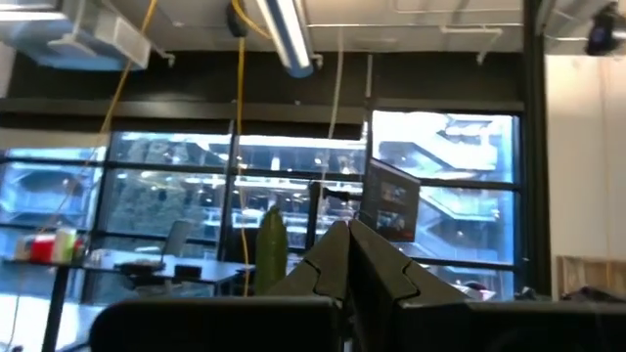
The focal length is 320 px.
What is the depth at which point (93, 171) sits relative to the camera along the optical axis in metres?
3.83

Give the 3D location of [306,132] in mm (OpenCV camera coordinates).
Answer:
(-108, -538, 3657)

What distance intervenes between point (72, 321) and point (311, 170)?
2834 millimetres

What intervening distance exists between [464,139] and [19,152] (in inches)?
213.18

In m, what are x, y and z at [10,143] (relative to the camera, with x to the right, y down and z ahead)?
(-3.918, -0.461, 4.021)

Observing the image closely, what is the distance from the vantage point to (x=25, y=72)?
4.13 m

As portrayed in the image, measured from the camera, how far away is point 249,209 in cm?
362.1

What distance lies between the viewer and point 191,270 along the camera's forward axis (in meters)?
2.10

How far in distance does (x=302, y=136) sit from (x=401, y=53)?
147.6 centimetres

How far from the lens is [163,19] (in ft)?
11.16

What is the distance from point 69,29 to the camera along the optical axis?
312.6cm

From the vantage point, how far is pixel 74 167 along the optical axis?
12.779 ft

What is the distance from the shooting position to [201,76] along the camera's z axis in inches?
151.04

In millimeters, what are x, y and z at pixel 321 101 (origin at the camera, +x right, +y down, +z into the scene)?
(61, -896, 3641)

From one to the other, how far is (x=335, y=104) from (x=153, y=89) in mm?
2291

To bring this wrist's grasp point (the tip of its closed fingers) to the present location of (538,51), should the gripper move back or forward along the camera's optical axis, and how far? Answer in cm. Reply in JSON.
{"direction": "forward", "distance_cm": 61.7}

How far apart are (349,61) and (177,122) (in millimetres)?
2194

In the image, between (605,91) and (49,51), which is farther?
(49,51)

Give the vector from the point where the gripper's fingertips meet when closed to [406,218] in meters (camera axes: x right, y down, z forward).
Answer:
(0.475, 0.192, 1.590)

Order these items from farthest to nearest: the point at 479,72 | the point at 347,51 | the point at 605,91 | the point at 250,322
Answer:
the point at 347,51
the point at 479,72
the point at 605,91
the point at 250,322

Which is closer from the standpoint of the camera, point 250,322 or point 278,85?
point 250,322

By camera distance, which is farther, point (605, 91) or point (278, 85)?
point (278, 85)

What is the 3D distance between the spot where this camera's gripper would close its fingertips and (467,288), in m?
1.55

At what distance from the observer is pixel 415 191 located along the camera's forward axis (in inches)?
69.92

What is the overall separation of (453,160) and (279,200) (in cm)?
196.1

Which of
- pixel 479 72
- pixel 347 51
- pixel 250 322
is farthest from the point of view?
pixel 347 51

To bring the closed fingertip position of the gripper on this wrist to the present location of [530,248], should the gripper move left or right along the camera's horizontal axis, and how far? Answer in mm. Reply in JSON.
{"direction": "right", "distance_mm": 453}
